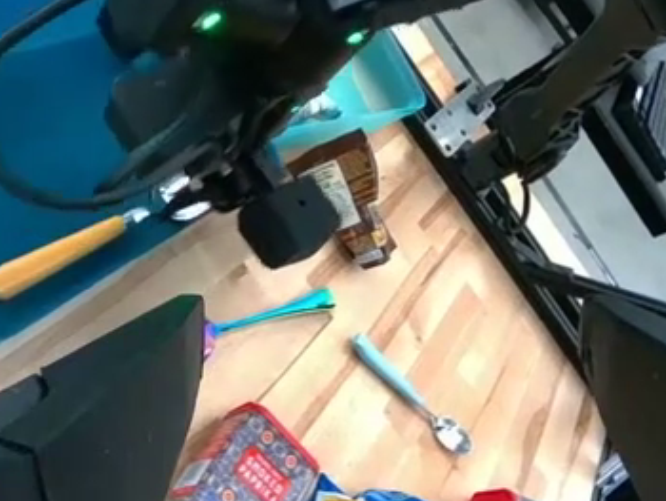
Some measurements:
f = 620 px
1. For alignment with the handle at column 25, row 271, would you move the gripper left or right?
left
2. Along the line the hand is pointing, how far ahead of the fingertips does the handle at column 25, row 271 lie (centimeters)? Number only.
23.4
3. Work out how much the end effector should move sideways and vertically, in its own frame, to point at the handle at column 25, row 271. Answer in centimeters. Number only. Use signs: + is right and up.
(-19.9, -10.3)
